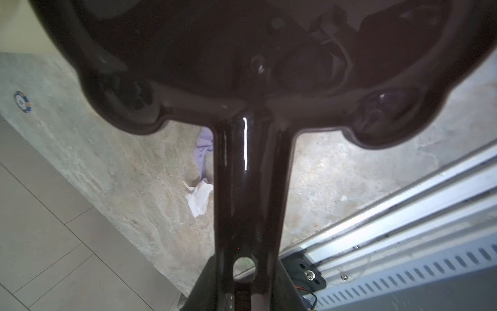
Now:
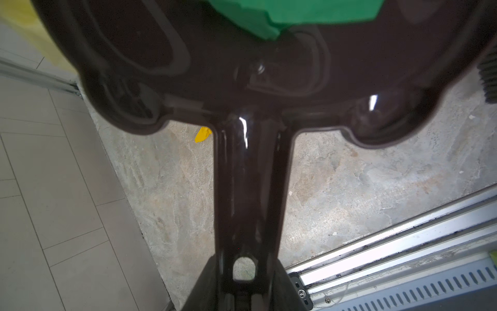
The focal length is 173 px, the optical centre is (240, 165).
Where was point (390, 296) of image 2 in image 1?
[433, 263]
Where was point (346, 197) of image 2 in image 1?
hidden
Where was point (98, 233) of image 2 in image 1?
[77, 251]
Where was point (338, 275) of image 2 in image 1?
[355, 247]
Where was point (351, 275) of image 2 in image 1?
[374, 244]
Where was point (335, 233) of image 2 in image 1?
[344, 198]
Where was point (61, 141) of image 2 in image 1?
out of view
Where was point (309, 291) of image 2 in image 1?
[319, 269]
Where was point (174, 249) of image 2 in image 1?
[161, 247]
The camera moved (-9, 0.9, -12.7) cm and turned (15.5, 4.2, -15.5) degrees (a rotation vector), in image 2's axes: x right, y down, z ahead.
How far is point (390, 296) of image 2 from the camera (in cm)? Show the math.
Match in image 1: (433, 263)
Lens distortion: small, but non-square pixels can throw off triangulation
Estimated depth: about 31.8 cm
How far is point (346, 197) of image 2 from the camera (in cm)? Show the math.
Match in image 1: hidden, so can't triangulate
Estimated depth: about 33.6 cm
